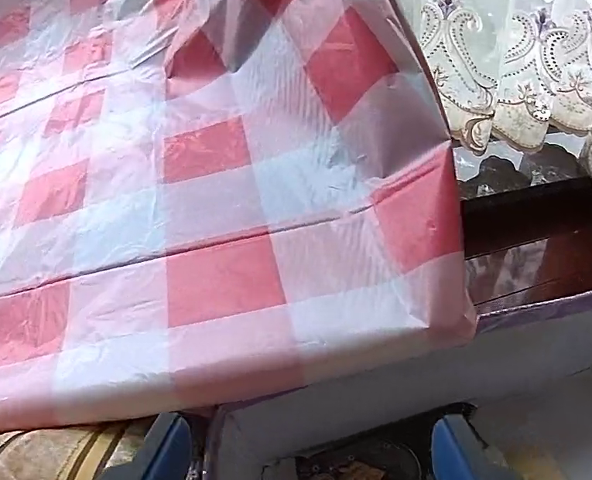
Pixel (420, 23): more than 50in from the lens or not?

no

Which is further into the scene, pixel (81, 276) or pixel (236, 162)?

pixel (236, 162)

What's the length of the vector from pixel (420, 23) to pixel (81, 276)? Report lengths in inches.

33.1in

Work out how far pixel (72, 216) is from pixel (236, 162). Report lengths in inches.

4.3in

